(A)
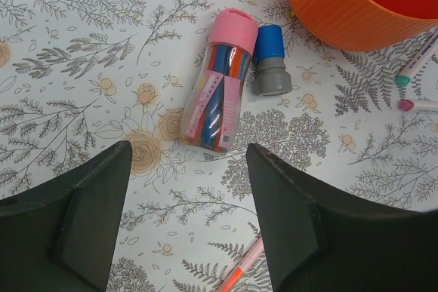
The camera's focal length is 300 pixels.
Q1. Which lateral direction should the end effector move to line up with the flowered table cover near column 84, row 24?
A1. Left.

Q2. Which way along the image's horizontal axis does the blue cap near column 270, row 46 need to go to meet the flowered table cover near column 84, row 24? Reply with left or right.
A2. Left.

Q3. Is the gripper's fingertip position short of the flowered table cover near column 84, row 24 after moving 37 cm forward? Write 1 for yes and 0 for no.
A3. 0

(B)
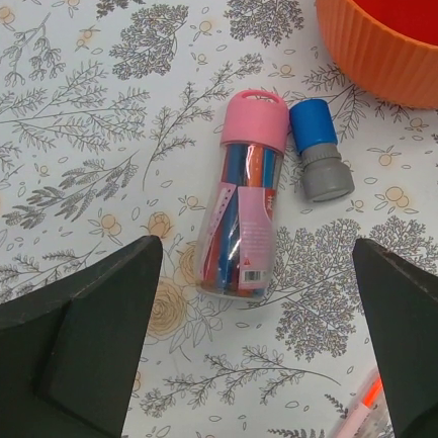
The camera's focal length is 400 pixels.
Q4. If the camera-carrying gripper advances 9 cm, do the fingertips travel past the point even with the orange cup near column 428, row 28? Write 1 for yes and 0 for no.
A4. 0

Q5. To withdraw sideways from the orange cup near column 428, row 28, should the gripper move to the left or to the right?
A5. Left.

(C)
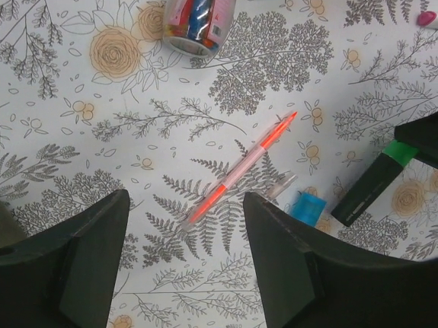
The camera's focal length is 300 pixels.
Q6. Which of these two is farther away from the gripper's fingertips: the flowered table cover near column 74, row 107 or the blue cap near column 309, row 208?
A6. The blue cap.

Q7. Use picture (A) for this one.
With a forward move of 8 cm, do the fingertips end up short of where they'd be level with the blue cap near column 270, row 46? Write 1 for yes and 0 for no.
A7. 1

